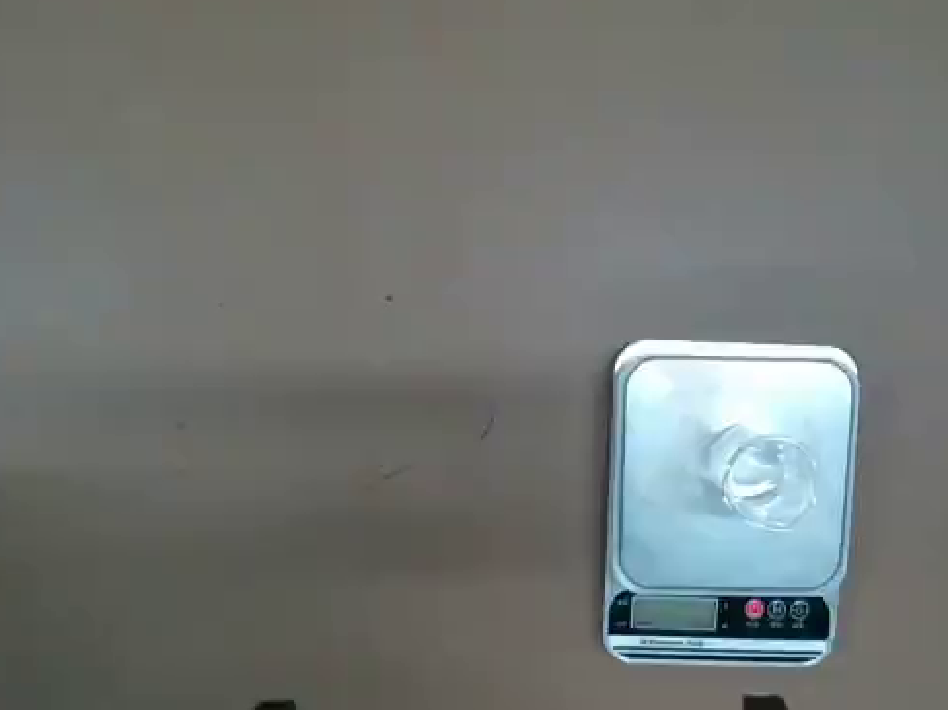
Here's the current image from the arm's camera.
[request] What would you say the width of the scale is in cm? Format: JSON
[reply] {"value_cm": 14.3}
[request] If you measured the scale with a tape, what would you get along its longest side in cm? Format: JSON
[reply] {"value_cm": 20.1}
